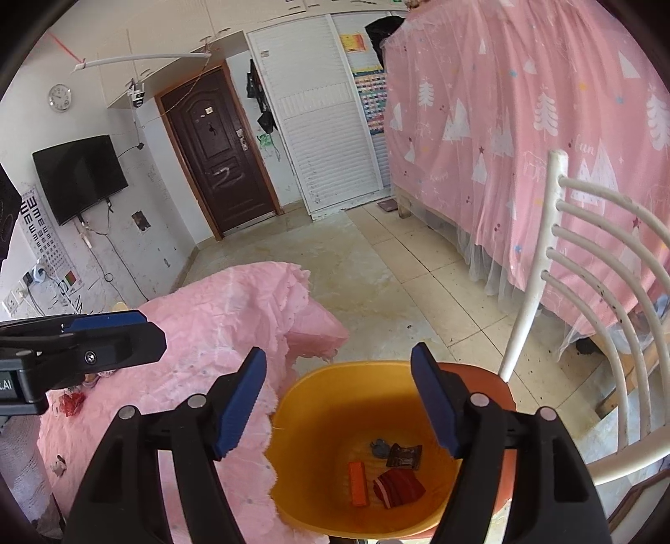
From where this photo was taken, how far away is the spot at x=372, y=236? Roughly 190.0 centimetres.
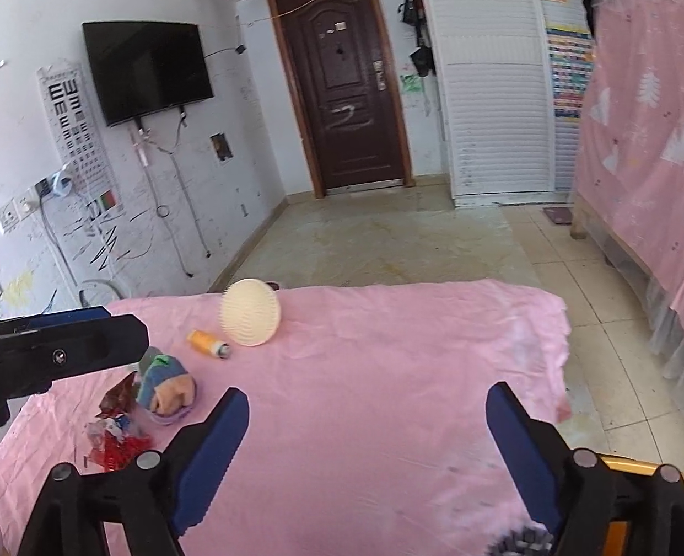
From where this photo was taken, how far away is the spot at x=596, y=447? Roughly 71.6 centimetres.
